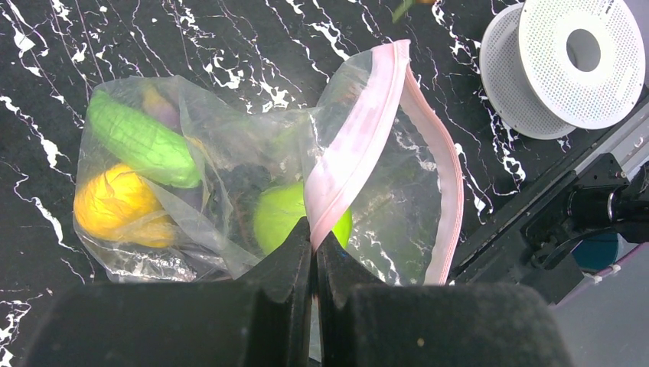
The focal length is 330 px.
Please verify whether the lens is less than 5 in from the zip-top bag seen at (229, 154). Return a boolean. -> false
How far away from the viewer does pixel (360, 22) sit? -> roughly 16.0 in
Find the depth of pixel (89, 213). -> roughly 10.2 in
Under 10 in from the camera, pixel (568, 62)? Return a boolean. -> false
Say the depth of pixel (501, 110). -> roughly 17.5 in
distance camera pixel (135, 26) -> roughly 13.5 in
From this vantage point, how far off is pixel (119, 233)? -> roughly 11.0 in
